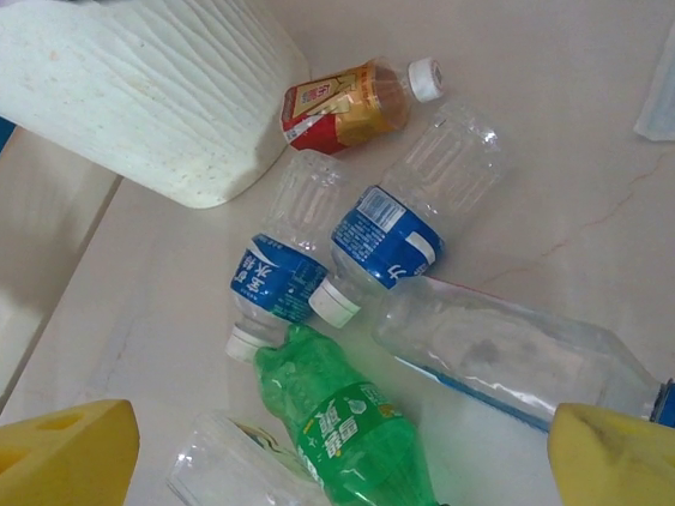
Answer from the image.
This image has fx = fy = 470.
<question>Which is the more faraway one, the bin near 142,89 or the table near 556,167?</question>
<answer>bin</answer>
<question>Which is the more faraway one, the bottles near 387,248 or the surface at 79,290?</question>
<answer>surface at 79,290</answer>
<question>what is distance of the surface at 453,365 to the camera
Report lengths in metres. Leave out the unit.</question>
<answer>0.234</answer>
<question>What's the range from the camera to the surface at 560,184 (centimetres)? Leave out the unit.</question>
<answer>29.5</answer>
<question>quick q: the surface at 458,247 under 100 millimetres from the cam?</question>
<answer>no</answer>
